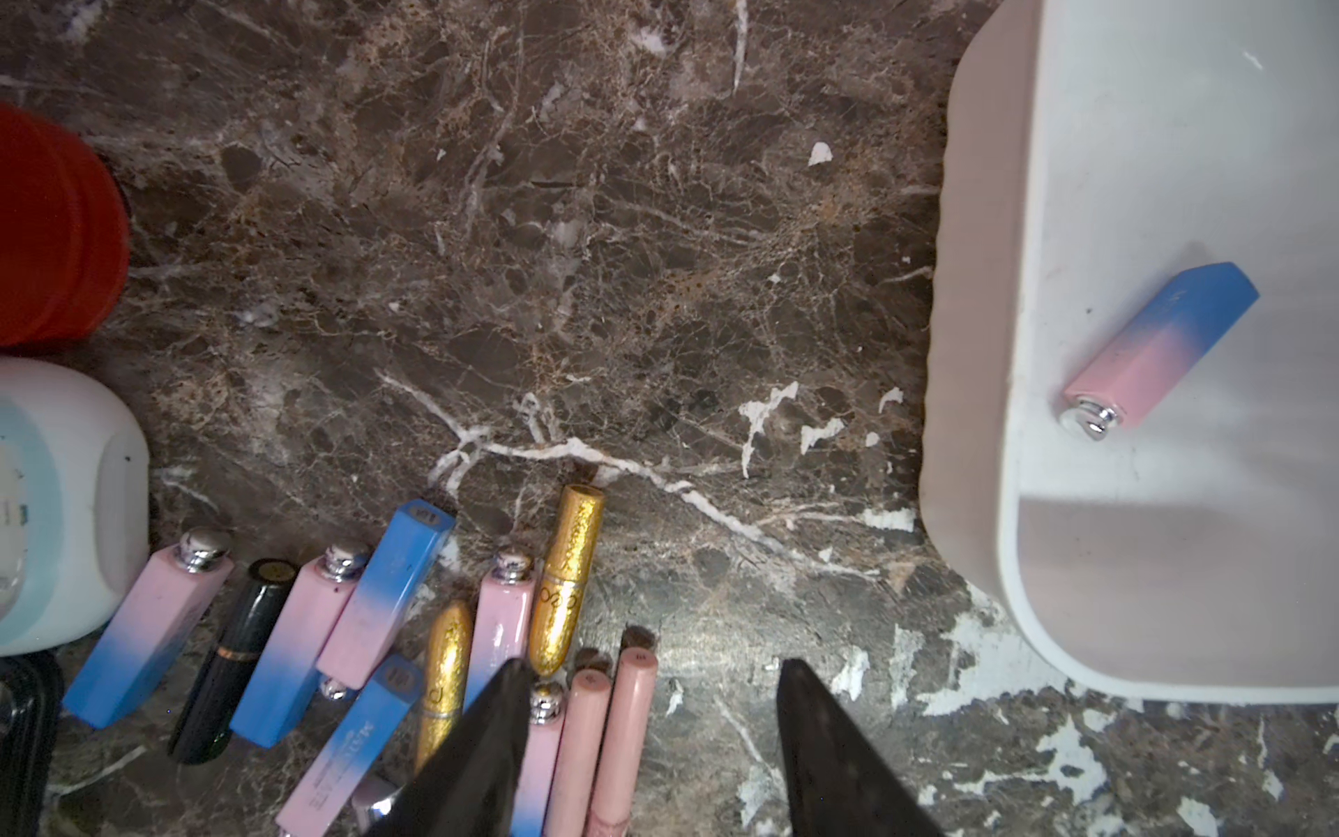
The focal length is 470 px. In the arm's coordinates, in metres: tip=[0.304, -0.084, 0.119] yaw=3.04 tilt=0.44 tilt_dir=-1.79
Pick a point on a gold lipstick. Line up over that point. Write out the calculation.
Gold lipstick: at (560, 594)
Where the gripper would land: (642, 530)
Error right in the picture ~ -0.033 m
Error up in the picture ~ -0.019 m
Picture right, in the arm's axes = (cos(yaw), sin(yaw)) = (cos(3.04), sin(3.04)) = (-0.995, 0.101)
Picture up, in the arm's axes = (-sin(yaw), cos(yaw)) = (-0.101, -0.995)
Move = error right * picture right + error up * picture up = -0.033 * (-0.995, 0.101) + (-0.019) * (-0.101, -0.995) = (0.035, 0.016) m
New position = tip + move = (0.304, -0.084) + (0.035, 0.016) = (0.339, -0.068) m
Length of the move = sqrt(0.035**2 + 0.016**2) = 0.038 m
Already lined up (within 0.02 m)? 0.038 >= 0.02, so no
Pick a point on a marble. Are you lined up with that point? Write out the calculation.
Marble: at (504, 263)
Where the gripper would land: (642, 530)
Error right in the picture ~ -0.057 m
Error up in the picture ~ 0.108 m
Picture right, in the arm's axes = (cos(yaw), sin(yaw)) = (cos(3.04), sin(3.04)) = (-0.995, 0.101)
Picture up, in the arm's axes = (-sin(yaw), cos(yaw)) = (-0.101, -0.995)
Move = error right * picture right + error up * picture up = -0.057 * (-0.995, 0.101) + 0.108 * (-0.101, -0.995) = (0.046, -0.113) m
New position = tip + move = (0.304, -0.084) + (0.046, -0.113) = (0.350, -0.197) m
Length of the move = sqrt(0.046**2 + (-0.113)**2) = 0.122 m
Lined up (within 0.02 m)? 0.122 >= 0.02, so no
